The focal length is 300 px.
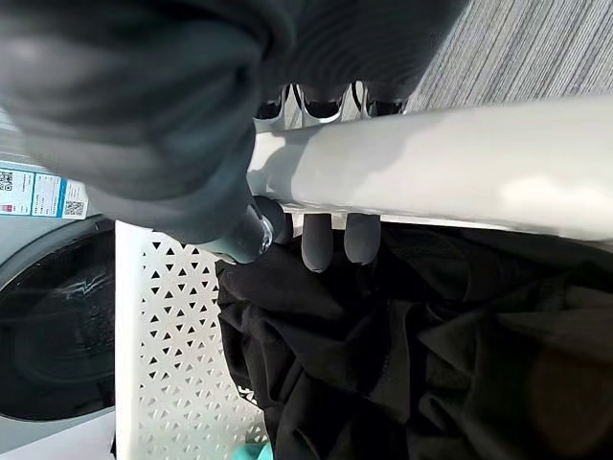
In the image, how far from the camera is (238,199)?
74 mm

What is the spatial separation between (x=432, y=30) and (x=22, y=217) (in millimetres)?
467

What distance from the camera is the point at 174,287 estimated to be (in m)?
0.199

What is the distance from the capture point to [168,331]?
0.202 meters

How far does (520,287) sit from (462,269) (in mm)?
22

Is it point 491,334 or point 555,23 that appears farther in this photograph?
point 555,23

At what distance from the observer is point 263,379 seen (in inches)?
7.00

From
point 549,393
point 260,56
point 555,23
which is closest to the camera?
point 260,56

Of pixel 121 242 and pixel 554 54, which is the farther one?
pixel 554 54

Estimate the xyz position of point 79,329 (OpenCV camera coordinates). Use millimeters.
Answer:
(-342, 137, 487)

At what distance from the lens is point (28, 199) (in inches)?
14.27

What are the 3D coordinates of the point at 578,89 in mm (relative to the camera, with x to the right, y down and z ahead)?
(463, -249, 482)

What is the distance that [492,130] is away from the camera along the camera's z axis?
6.4 centimetres

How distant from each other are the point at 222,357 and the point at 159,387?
4.7 cm

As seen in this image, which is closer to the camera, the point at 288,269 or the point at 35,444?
the point at 288,269

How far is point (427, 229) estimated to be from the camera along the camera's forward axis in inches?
5.62

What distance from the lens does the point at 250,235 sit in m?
0.094

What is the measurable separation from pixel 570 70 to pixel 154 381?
0.723 meters

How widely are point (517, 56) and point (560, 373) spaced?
634mm

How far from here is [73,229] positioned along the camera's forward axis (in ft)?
1.339

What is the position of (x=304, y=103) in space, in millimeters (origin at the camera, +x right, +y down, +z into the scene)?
(5, -56, 122)

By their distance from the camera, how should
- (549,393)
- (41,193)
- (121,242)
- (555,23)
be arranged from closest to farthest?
(549,393), (121,242), (41,193), (555,23)
